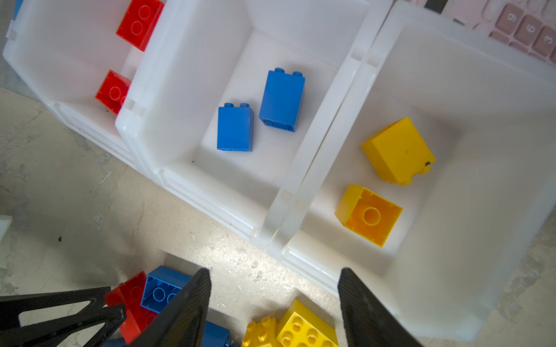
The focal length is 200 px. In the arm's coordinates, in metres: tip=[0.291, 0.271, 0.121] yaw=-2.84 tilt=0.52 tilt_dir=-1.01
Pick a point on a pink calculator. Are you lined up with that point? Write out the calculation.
Pink calculator: at (506, 18)
Going straight down, the gripper lands at: (282, 249)
Gap right in the image: about 0.174 m
Gap up in the image: about 0.163 m
Image right, in the arm's axes = (cos(yaw), sin(yaw)) = (cos(-2.84), sin(-2.84)) = (-0.955, -0.297)
Image up, in the arm's axes = (-sin(yaw), cos(yaw)) = (0.297, -0.955)
Move = gap right * image right + gap up * image up = 0.174 * (-0.955, -0.297) + 0.163 * (0.297, -0.955) = (-0.118, -0.207) m
New position = tip + move = (0.291, 0.271) + (-0.118, -0.207) = (0.173, 0.064) m
Distance to move = sqrt((-0.118)^2 + (-0.207)^2) = 0.238 m
Lined up (within 0.02 m)? 0.238 >= 0.02, so no
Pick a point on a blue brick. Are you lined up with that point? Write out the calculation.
Blue brick: at (281, 104)
Going straight down, the gripper lands at: (282, 249)
Gap right in the image: about -0.003 m
Gap up in the image: about 0.105 m
Image right, in the arm's axes = (cos(yaw), sin(yaw)) = (cos(-2.84), sin(-2.84)) = (-0.955, -0.297)
Image up, in the arm's axes = (-sin(yaw), cos(yaw)) = (0.297, -0.955)
Move = gap right * image right + gap up * image up = -0.003 * (-0.955, -0.297) + 0.105 * (0.297, -0.955) = (0.034, -0.099) m
New position = tip + move = (0.291, 0.271) + (0.034, -0.099) = (0.325, 0.172) m
Distance to move = sqrt(0.034^2 + (-0.099)^2) = 0.105 m
Lined up (within 0.02 m)? 0.105 >= 0.02, so no
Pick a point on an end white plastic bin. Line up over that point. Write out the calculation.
End white plastic bin: at (473, 92)
Going straight down, the gripper lands at: (282, 249)
Gap right in the image: about 0.125 m
Gap up in the image: about 0.099 m
Image right, in the arm's axes = (cos(yaw), sin(yaw)) = (cos(-2.84), sin(-2.84)) = (-0.955, -0.297)
Image up, in the arm's axes = (-sin(yaw), cos(yaw)) = (0.297, -0.955)
Move = gap right * image right + gap up * image up = 0.125 * (-0.955, -0.297) + 0.099 * (0.297, -0.955) = (-0.090, -0.132) m
New position = tip + move = (0.291, 0.271) + (-0.090, -0.132) = (0.201, 0.139) m
Distance to move = sqrt((-0.090)^2 + (-0.132)^2) = 0.160 m
Lined up to begin with (within 0.02 m)? 0.160 >= 0.02, so no
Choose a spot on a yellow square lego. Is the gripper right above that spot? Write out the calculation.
Yellow square lego: at (396, 151)
Going straight down, the gripper lands at: (282, 249)
Gap right in the image: about 0.088 m
Gap up in the image: about 0.066 m
Image right, in the arm's axes = (cos(yaw), sin(yaw)) = (cos(-2.84), sin(-2.84)) = (-0.955, -0.297)
Image up, in the arm's axes = (-sin(yaw), cos(yaw)) = (0.297, -0.955)
Move = gap right * image right + gap up * image up = 0.088 * (-0.955, -0.297) + 0.066 * (0.297, -0.955) = (-0.064, -0.089) m
New position = tip + move = (0.291, 0.271) + (-0.064, -0.089) = (0.227, 0.182) m
Distance to move = sqrt((-0.064)^2 + (-0.089)^2) = 0.110 m
Lined up (within 0.02 m)? 0.110 >= 0.02, so no
